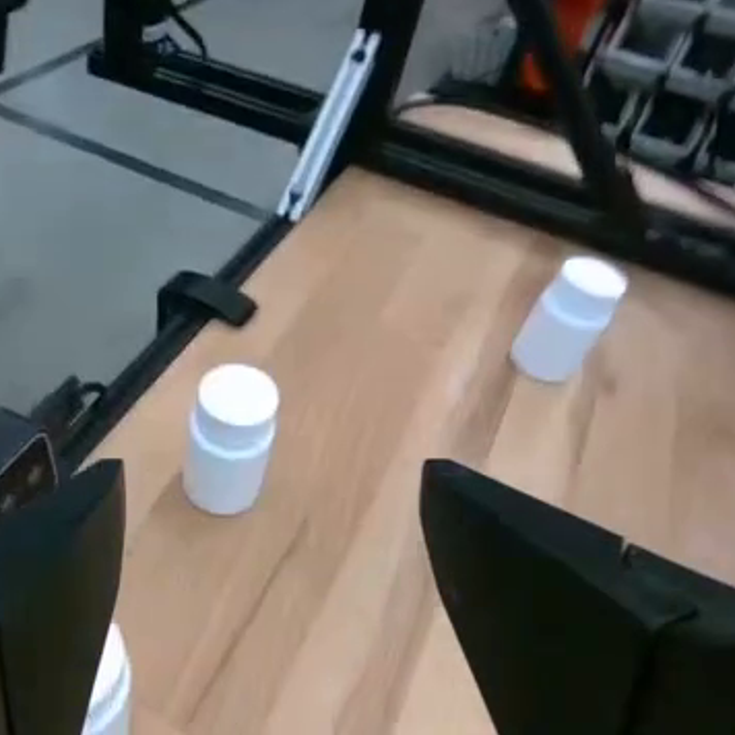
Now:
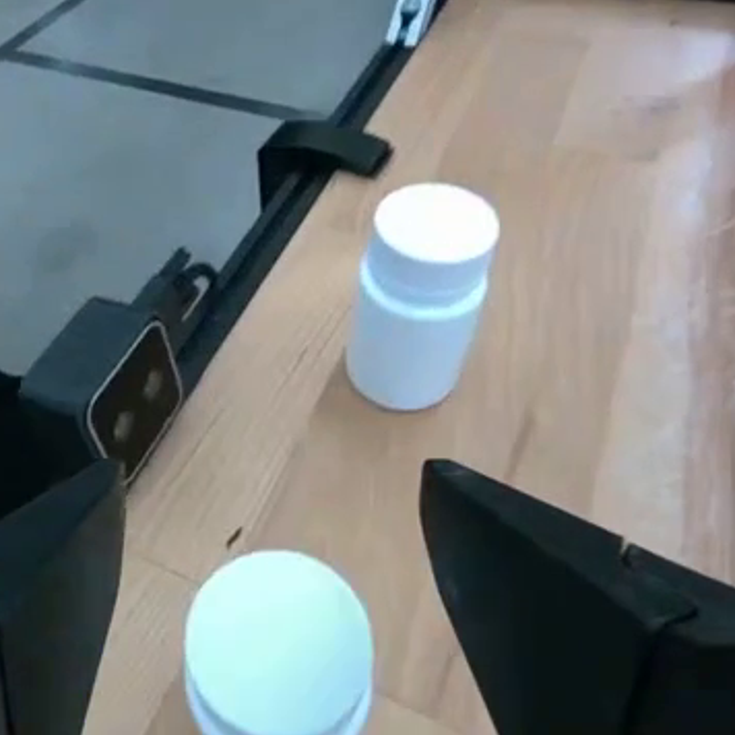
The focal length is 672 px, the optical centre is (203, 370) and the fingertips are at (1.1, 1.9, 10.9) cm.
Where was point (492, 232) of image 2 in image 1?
[273, 406]
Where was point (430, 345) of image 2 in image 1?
[235, 472]
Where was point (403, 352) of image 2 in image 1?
[216, 475]
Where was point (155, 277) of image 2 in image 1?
[50, 396]
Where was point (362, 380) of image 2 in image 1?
[189, 490]
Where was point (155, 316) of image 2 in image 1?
[43, 429]
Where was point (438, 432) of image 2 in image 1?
[239, 532]
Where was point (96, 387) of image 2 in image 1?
out of view
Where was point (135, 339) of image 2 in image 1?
[24, 445]
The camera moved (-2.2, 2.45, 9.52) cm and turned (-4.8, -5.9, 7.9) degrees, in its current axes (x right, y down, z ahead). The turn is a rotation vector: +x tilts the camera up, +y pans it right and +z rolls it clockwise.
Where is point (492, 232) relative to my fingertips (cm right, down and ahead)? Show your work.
Match in image 1: (273, 406)
Lens distortion: small
With the camera's turn undone = (273, 406) rotated by (4.8, 5.9, -7.9) degrees = (344, 335)
Disparity in x = 344 − 492 = -148 px
Pixels from centre = 344 − 203 = 141 px
Depth = (focal length × move right − pixels from centre × move ahead) ÷ disparity = (672 × (-2.2) − 141 × 9.52) ÷ (-148) = (-1478.4 − 1342.32) ÷ (-148) = -2820.72 ÷ (-148) = 19.1 cm
Right of the camera = (x − centre x) × depth ÷ focal length = (492 − 203) × 19.1 ÷ 672 = 8.2 cm
Down from the camera = (y − centre y) × depth ÷ focal length = (232 − 370) × 19.1 ÷ 672 = -3.9 cm
From the fingertips = (right, down, depth) − fingertips = (8.2, -3.9, 19.1) − (1.1, 1.9, 10.9) = (7.1, -5.8, 8.2) cm
Would closing now pinch that exact spot? no
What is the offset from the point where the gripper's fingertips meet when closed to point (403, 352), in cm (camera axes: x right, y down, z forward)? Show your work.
Match in image 1: (216, 475)
Lens distortion: small
With the camera's turn undone = (216, 475) rotated by (4.8, 5.9, -7.9) degrees = (295, 411)
Disparity in x = 295 − 403 = -108 px
Pixels from centre = 295 − 203 = 92 px
Depth = (focal length × move right − pixels from centre × move ahead) ÷ disparity = (672 × (-2.2) − 92 × 9.52) ÷ (-108) = (-1478.4 − 875.84) ÷ (-108) = -2354.24 ÷ (-108) = 21.8 cm
Right of the camera = (x − centre x) × depth ÷ focal length = (403 − 203) × 21.8 ÷ 672 = 6.5 cm
Down from the camera = (y − centre y) × depth ÷ focal length = (352 − 370) × 21.8 ÷ 672 = -0.6 cm
From the fingertips = (right, down, depth) − fingertips = (6.5, -0.6, 21.8) − (1.1, 1.9, 10.9) = (5.4, -2.5, 10.9) cm
Would closing now pinch that exact spot? no
